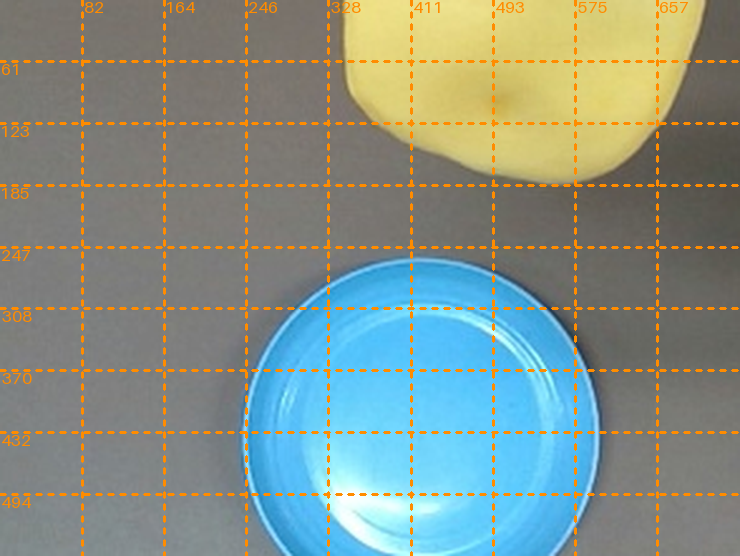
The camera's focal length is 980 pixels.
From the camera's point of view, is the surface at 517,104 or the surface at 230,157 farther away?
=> I'd go with the surface at 230,157.
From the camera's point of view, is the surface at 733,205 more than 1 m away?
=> no
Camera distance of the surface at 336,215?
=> I'd say 0.591 m.
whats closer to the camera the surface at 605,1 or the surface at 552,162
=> The nearer one is the surface at 605,1.
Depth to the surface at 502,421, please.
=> I'd say 0.554 m.
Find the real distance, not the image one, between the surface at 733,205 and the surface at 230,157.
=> It comes to 0.308 m.
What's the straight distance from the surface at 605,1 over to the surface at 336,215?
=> I get 0.466 m.
